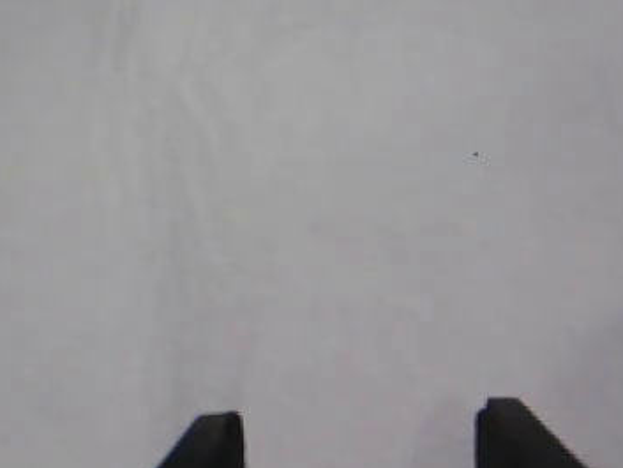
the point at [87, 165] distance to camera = 11.3 inches
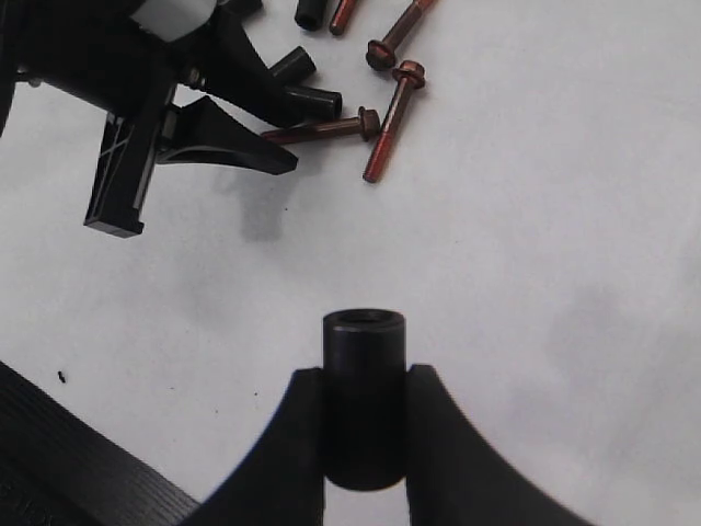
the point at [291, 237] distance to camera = 12.7 inches
